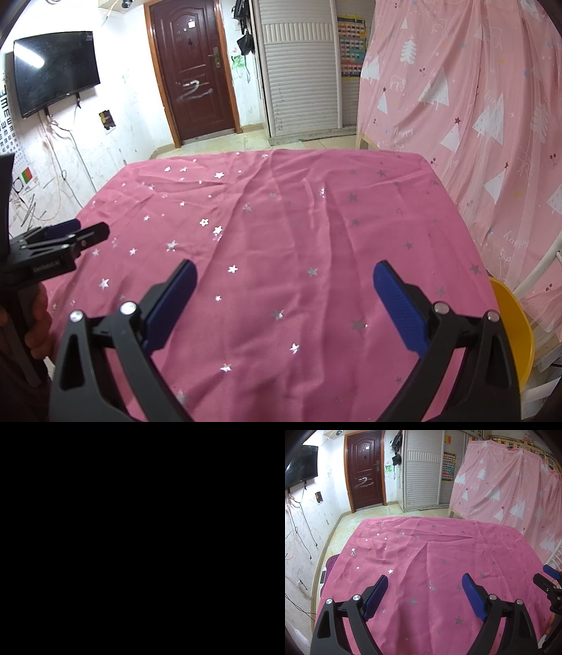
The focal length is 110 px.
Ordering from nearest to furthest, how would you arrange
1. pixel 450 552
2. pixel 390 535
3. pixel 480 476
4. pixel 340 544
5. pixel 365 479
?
pixel 450 552
pixel 390 535
pixel 480 476
pixel 340 544
pixel 365 479

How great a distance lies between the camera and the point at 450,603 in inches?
5.01

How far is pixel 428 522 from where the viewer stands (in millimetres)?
276

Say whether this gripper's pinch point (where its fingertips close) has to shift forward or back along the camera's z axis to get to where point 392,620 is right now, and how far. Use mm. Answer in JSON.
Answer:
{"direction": "back", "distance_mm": 26}

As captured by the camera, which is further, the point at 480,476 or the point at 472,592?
the point at 480,476

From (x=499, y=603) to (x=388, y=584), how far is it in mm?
139

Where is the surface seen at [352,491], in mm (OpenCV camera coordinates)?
(-1639, -1280, 1767)

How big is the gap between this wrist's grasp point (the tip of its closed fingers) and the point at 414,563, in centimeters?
4.8

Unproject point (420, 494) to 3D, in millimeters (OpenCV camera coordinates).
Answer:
(-75, -1038, 1889)

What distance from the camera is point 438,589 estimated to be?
0.468 ft

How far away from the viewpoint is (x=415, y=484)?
172.1 cm

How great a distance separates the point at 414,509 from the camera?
2.061m

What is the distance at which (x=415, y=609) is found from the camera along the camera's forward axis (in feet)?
0.391

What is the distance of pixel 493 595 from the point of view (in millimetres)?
68

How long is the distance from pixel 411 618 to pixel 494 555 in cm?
20.8

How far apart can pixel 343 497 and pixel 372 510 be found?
2.802 feet

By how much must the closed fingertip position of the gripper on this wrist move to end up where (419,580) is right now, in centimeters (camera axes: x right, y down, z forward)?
(-0.7, 1.4, 2.2)

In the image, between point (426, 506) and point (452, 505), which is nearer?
point (452, 505)

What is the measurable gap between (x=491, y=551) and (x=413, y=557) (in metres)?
0.176

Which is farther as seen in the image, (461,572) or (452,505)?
(452,505)

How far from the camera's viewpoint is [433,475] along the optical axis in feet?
5.567

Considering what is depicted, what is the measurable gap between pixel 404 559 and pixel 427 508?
2.141 meters

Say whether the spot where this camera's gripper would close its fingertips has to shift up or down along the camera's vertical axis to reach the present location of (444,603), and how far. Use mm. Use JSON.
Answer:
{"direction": "down", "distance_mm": 40}

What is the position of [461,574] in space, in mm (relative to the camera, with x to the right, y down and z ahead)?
(60, 44, 163)

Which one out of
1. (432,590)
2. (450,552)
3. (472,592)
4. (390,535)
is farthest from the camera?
(390,535)

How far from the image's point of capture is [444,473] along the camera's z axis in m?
1.756

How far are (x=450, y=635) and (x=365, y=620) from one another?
0.100 meters
